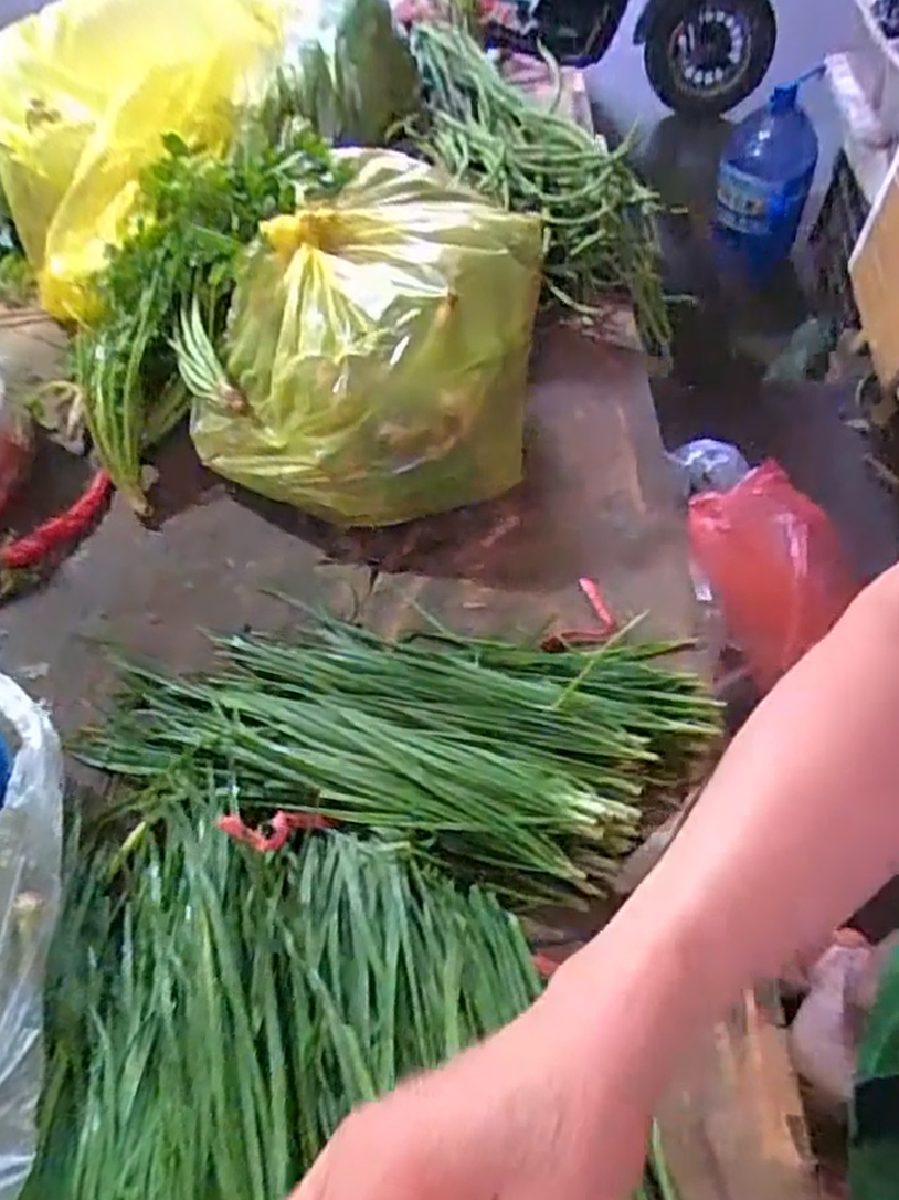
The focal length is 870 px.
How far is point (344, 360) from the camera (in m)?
0.59
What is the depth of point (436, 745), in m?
0.49
